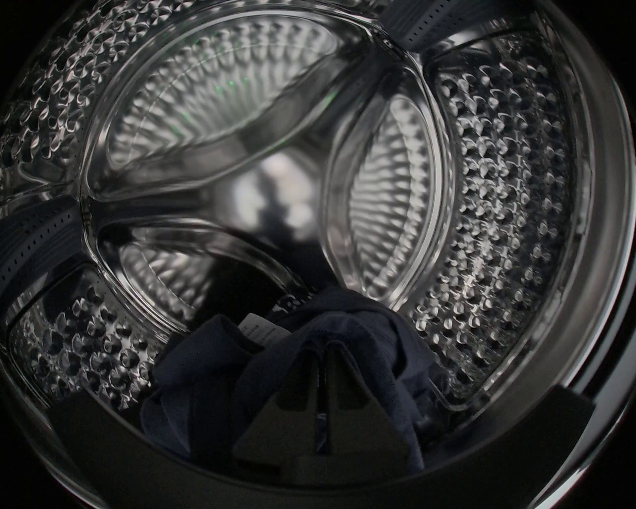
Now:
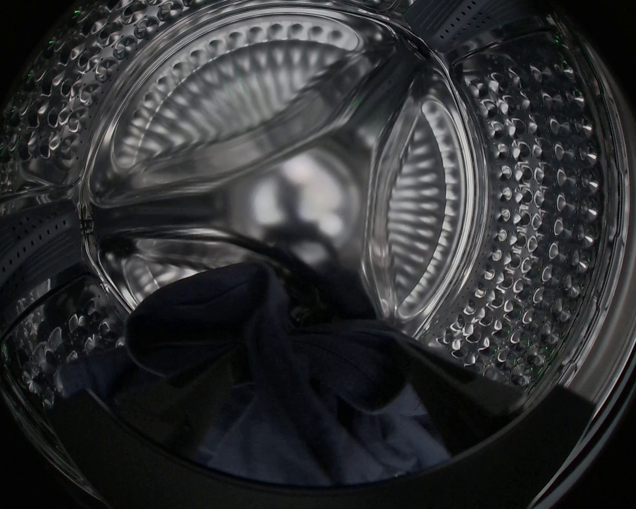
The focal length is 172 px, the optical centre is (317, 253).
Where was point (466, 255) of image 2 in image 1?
[434, 243]
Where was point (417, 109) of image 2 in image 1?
[385, 107]
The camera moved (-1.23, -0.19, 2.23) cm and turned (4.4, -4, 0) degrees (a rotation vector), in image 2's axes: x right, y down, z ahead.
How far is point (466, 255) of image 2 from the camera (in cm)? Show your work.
In image 1: (434, 243)
Lens distortion: too large to triangulate
Depth by eye ≈ 20.5 cm
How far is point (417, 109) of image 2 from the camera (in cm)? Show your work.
In image 1: (385, 107)
Lens distortion: too large to triangulate
Depth by eye ≈ 12.5 cm
